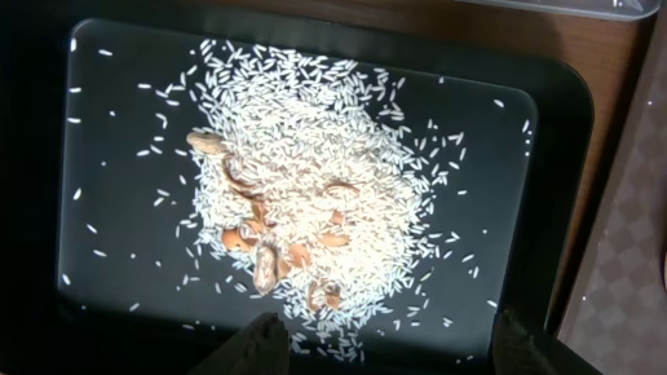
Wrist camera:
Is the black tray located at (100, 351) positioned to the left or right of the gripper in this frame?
Hmm, left.

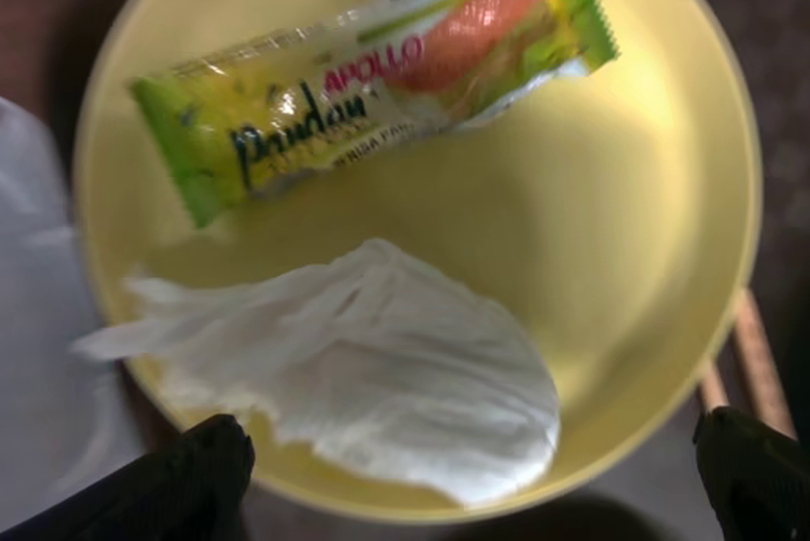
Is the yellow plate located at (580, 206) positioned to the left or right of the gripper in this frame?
Hmm, right.

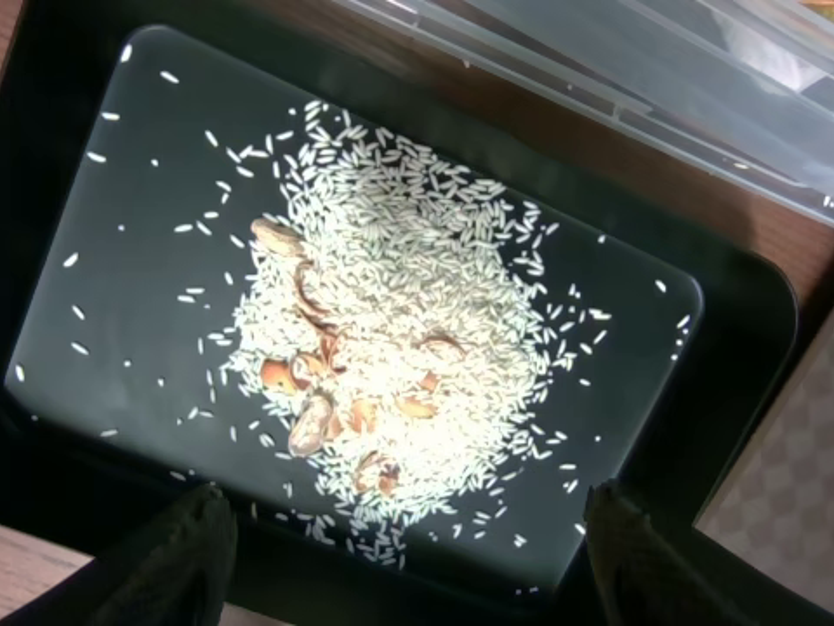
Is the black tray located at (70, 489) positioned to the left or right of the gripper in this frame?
Hmm, left.

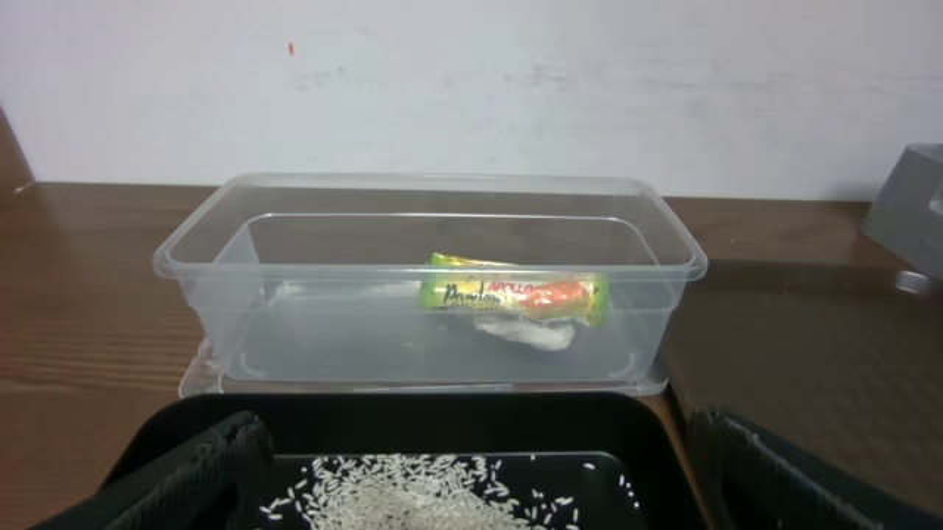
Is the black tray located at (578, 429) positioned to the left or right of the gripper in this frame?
Hmm, right.

